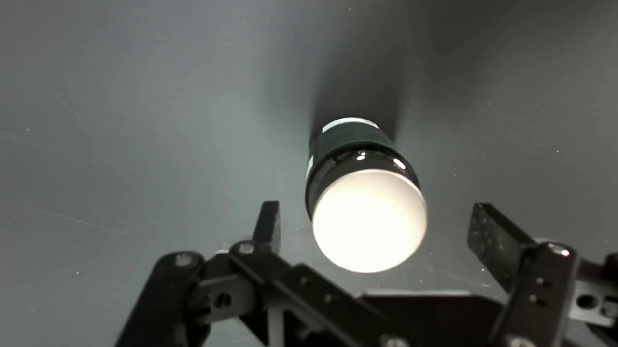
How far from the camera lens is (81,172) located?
0.942 ft

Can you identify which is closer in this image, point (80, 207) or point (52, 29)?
point (52, 29)

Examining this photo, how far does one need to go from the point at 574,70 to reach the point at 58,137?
390mm

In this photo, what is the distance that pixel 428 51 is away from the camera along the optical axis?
251 mm

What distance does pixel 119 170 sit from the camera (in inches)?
11.26

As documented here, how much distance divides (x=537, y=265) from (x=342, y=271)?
23.0 cm

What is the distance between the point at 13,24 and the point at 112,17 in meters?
0.07

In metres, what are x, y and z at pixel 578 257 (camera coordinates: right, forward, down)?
(0.085, 0.113, 0.026)

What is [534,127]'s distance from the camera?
27.0 cm

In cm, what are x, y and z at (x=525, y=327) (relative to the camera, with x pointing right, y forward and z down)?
(4.4, 7.3, 3.2)

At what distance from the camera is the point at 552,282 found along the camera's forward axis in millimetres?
92

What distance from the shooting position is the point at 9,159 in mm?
284

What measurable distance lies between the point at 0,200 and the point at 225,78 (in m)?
0.22

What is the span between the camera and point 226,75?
0.849 ft

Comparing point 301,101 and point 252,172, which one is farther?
point 252,172

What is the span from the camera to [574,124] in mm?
268

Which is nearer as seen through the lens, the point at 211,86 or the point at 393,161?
the point at 393,161
